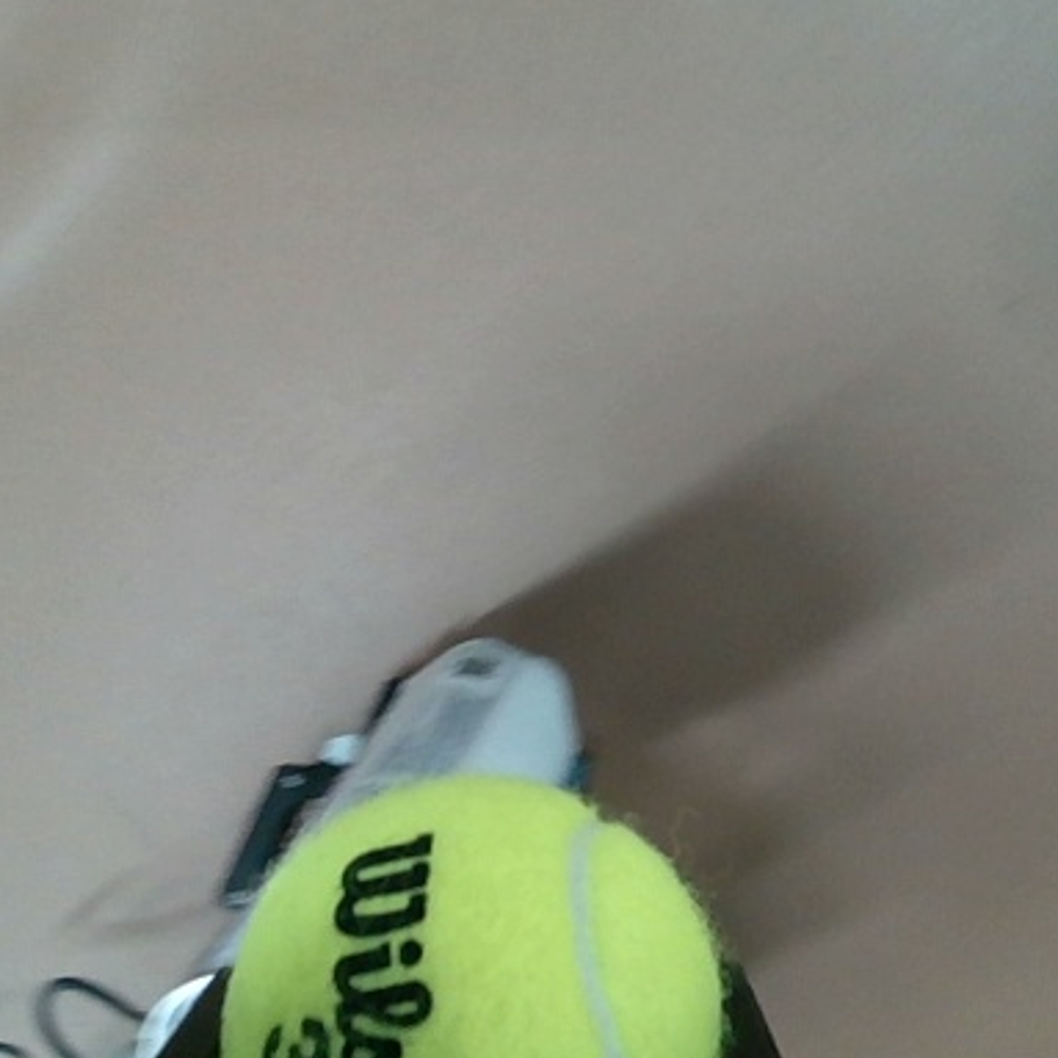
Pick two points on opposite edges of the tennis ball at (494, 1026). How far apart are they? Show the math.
Real span: about 5.9 cm
Endpoints: (225, 1026), (722, 1026)
Apparent span = 722 - 225 = 497 px
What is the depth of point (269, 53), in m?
0.367
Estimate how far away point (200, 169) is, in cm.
38.8
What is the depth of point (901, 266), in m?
0.344
